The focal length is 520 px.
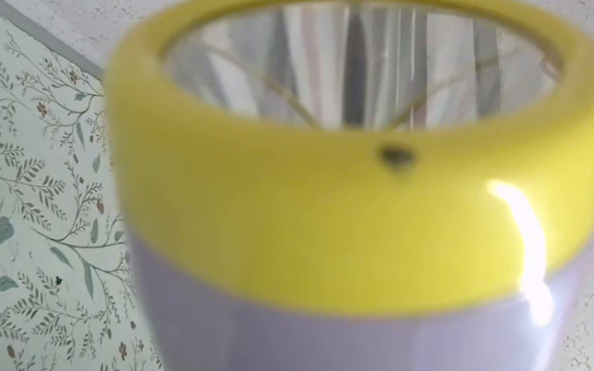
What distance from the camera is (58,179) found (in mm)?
531

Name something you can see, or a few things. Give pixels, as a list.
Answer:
- flashlight (370, 367)

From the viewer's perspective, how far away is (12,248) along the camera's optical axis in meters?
0.45

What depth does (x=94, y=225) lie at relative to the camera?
577 mm

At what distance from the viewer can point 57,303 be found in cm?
49.4

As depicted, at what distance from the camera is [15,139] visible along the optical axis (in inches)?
18.99

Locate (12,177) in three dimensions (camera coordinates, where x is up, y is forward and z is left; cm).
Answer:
(1.1, 47.0, 23.5)

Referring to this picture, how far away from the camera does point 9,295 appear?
17.24 inches

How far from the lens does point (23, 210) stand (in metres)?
0.47

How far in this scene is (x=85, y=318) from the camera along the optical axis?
1.730 feet
